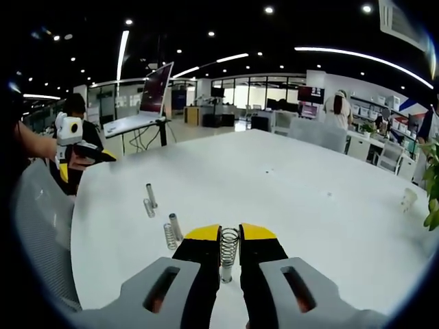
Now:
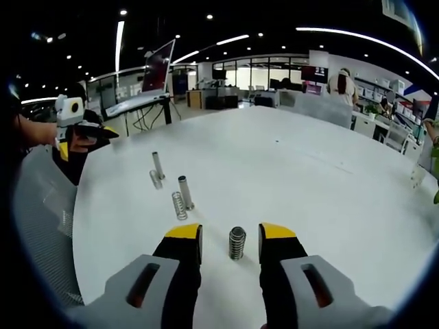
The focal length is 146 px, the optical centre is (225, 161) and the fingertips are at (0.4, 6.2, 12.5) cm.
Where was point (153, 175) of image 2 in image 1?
[146, 203]
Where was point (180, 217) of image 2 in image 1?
[170, 246]
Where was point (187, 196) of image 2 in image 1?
[177, 229]
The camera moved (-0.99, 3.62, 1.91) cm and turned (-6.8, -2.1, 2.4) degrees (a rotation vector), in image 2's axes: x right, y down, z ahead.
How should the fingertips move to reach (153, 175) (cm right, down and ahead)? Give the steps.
Same point in image 1: (146, 203)
Lens distortion: too large to triangulate
Estimated depth ≈ 28.2 cm
Right of the camera ≈ -15.3 cm
Down from the camera ≈ 3.0 cm
Offset = (right, down, depth) - fingertips = (-15.3, 3.0, 28.2) - (0.4, 6.2, 12.5) = (-15.7, -3.2, 15.7) cm
Between the fingers? no
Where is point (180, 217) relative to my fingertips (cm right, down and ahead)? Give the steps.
Same point in image 1: (170, 246)
Lens distortion: too large to triangulate
Estimated depth ≈ 20.0 cm
Right of the camera ≈ -6.7 cm
Down from the camera ≈ 8.5 cm
Offset = (right, down, depth) - fingertips = (-6.7, 8.5, 20.0) - (0.4, 6.2, 12.5) = (-7.1, 2.3, 7.5) cm
Between the fingers? no
